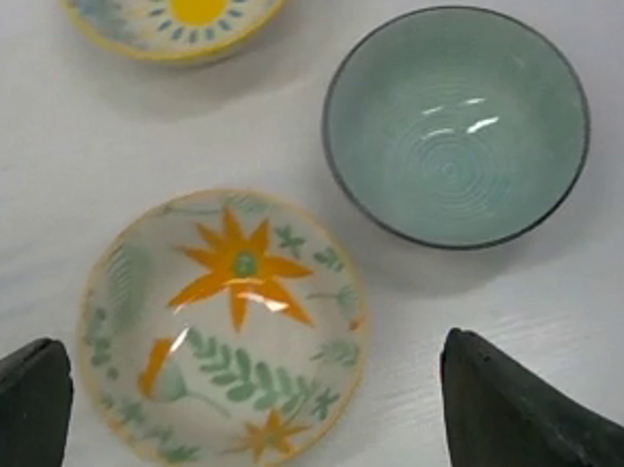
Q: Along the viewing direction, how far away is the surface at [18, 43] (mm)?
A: 454 mm
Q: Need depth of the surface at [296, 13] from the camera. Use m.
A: 0.447 m
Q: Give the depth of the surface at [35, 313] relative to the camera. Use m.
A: 0.409 m
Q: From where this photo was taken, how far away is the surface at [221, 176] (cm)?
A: 42.4 cm
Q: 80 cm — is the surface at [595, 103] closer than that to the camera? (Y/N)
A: Y
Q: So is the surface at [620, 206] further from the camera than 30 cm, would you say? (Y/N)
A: Y
